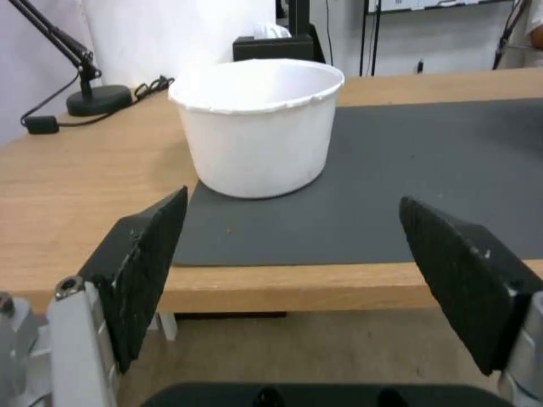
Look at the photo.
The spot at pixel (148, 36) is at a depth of 78.9 cm.
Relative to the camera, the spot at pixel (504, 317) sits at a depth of 7.5 cm.
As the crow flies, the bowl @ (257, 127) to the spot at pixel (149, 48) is 67.7 cm.
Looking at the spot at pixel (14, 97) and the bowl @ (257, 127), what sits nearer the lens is the bowl @ (257, 127).
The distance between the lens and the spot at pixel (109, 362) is 7.5 cm.
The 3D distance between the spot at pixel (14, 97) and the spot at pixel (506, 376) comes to 116.2 cm.
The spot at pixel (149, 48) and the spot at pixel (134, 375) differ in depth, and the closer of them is the spot at pixel (149, 48).
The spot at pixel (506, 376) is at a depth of 7.7 cm.
